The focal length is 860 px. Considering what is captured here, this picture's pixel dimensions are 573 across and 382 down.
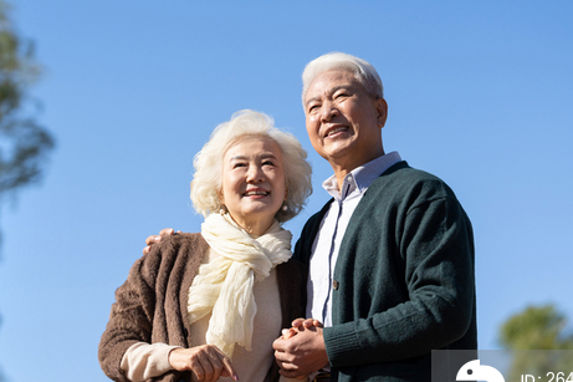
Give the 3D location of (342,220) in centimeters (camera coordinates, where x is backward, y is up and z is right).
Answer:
(-344, -12, 22)

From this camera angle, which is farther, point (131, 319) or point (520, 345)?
point (520, 345)

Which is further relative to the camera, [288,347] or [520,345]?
[520,345]

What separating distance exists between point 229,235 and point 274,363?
528 millimetres

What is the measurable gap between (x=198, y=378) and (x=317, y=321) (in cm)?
48

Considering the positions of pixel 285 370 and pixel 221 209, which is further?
pixel 221 209

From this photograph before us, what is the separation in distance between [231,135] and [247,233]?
1.41 feet

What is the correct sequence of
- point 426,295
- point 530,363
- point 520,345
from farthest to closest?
point 520,345 > point 530,363 > point 426,295

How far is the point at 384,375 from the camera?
115 inches

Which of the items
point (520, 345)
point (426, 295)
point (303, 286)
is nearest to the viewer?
point (426, 295)

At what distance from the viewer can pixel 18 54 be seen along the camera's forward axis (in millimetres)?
17183

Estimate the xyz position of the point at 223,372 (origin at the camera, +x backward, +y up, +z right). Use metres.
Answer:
(-3.01, -0.64, -0.22)

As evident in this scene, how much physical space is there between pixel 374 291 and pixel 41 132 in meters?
14.7

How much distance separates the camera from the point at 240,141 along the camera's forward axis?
363 centimetres

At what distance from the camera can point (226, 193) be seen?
3.56m

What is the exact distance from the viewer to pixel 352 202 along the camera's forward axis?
3475 millimetres

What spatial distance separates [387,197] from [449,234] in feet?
1.05

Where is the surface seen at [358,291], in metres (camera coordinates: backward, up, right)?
(-3.07, -0.36, 0.25)

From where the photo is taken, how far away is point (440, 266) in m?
2.92

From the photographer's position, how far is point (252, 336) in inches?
129

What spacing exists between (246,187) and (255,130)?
0.28m

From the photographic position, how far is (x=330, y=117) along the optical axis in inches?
139

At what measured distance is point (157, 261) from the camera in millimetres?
3475
